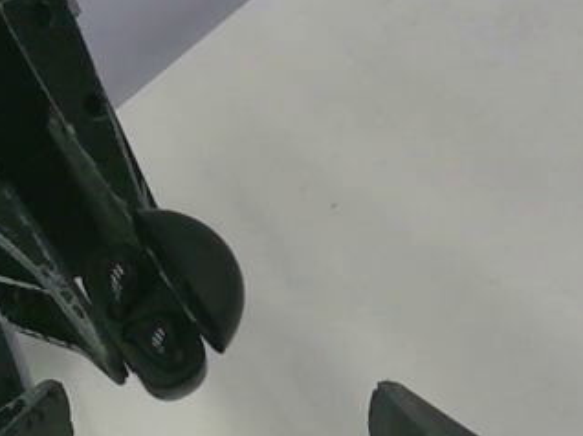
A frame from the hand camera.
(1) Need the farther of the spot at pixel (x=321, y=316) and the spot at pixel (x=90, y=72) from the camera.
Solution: spot at pixel (x=321, y=316)
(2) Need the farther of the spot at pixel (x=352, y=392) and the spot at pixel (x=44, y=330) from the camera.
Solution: spot at pixel (x=352, y=392)
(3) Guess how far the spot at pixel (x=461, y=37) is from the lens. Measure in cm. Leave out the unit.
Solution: 58.3
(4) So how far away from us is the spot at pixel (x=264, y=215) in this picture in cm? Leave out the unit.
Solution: 55.5
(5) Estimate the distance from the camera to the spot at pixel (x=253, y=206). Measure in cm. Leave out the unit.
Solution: 56.5
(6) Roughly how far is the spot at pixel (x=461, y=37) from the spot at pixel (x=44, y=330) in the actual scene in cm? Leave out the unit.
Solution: 44.3
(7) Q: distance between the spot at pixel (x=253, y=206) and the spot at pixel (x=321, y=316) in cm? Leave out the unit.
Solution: 12.5
